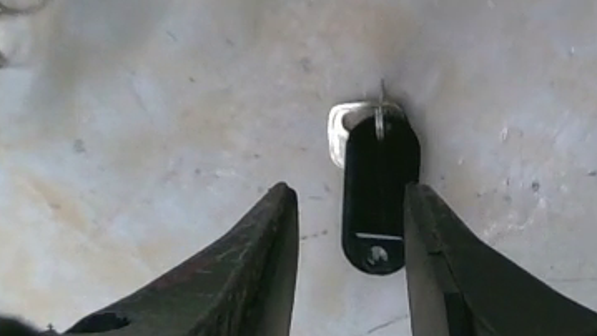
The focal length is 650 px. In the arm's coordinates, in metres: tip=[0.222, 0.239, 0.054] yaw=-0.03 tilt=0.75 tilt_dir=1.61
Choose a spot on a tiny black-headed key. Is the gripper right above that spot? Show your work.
Tiny black-headed key: at (383, 142)
Where the gripper would land: (365, 159)
Error right in the image ≈ 0.005 m
Error up in the image ≈ 0.005 m
Image right, in the arm's axes = (cos(yaw), sin(yaw)) = (cos(-0.03), sin(-0.03)) = (1.000, -0.030)
Image up, in the arm's axes = (-sin(yaw), cos(yaw)) = (0.030, 1.000)
Move = error right · image right + error up · image up = 0.005 · (1.000, -0.030) + 0.005 · (0.030, 1.000) = (0.005, 0.005) m
Goal = tip + move = (0.222, 0.239) + (0.005, 0.005) = (0.227, 0.244) m
Length of the move = √(0.005² + 0.005²) = 0.007 m
Lined up (within 0.02 m)? 0.007 < 0.02, so yes
